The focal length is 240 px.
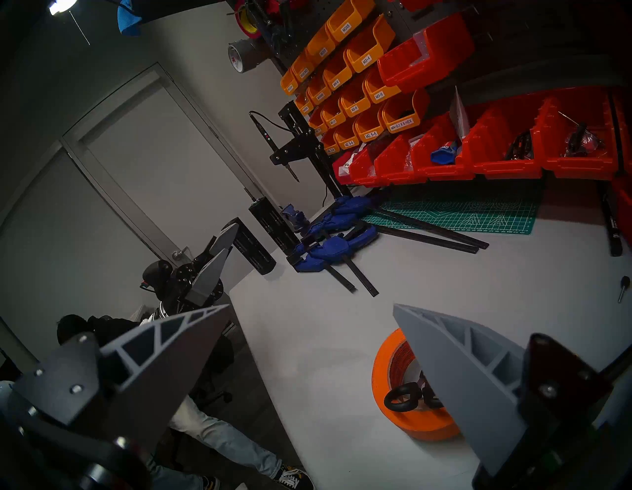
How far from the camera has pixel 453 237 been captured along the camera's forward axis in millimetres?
406

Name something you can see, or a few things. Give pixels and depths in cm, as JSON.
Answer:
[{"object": "orange roll", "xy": [386, 369], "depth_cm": 23.9}]

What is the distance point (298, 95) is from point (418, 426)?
2.740 ft

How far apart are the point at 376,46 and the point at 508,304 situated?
0.48 metres

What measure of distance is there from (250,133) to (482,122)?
1.62 metres

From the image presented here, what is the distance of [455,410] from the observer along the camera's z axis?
65 millimetres

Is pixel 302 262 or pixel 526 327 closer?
pixel 526 327

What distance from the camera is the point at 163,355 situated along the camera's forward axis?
0.06 m

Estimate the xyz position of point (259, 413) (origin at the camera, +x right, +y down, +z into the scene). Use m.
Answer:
(-0.345, 1.124, 1.468)

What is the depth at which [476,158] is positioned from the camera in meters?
0.33

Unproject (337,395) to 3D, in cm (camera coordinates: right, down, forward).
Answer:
(3.6, 21.0, 31.4)

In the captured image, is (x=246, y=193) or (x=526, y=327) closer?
(x=526, y=327)

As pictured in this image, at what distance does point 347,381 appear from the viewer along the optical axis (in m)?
0.32

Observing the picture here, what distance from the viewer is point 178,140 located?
2.00 meters

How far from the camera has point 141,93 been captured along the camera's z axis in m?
1.80

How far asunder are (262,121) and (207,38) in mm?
566

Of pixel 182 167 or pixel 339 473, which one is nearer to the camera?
pixel 339 473

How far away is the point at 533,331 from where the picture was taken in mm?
221
